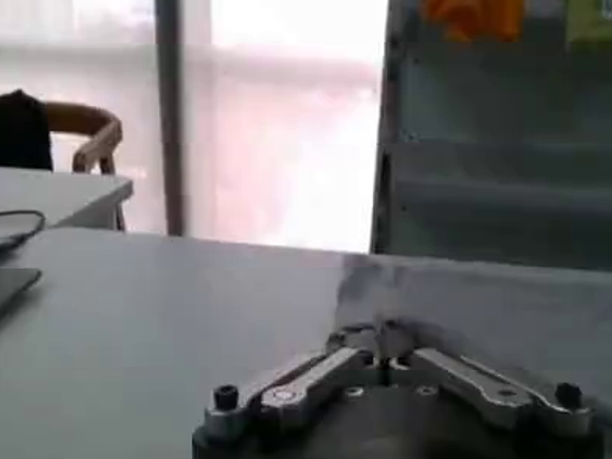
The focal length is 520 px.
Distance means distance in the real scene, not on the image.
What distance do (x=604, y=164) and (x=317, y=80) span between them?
837mm

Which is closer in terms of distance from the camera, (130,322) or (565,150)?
(130,322)

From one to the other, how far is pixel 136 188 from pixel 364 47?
3.012ft

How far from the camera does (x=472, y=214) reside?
4.505 ft

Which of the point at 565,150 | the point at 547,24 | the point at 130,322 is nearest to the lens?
the point at 130,322

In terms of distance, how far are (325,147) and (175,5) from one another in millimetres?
625

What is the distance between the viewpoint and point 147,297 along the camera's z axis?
43.0 cm

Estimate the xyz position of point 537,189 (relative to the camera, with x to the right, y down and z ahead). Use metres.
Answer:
(0.467, -0.080, 0.996)

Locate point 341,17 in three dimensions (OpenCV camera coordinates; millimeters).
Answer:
(105, -619, 1483)

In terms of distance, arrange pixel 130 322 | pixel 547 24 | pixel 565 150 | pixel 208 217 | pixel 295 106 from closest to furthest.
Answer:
pixel 130 322 → pixel 547 24 → pixel 565 150 → pixel 295 106 → pixel 208 217

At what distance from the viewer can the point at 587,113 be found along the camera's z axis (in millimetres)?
1272

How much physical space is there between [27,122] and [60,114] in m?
0.101

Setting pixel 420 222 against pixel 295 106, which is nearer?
pixel 420 222

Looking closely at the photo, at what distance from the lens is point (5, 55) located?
1.764 meters

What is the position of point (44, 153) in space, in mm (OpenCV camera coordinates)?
(-766, -224, 1577)

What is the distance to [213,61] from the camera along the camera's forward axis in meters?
1.614

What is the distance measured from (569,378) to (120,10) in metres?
1.708

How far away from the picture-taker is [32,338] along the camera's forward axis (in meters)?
0.372

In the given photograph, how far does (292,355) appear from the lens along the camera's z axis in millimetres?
357

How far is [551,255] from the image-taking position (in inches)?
54.14

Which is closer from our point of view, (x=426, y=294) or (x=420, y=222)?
(x=426, y=294)

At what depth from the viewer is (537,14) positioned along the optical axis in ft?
2.971

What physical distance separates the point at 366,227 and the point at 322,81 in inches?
18.81
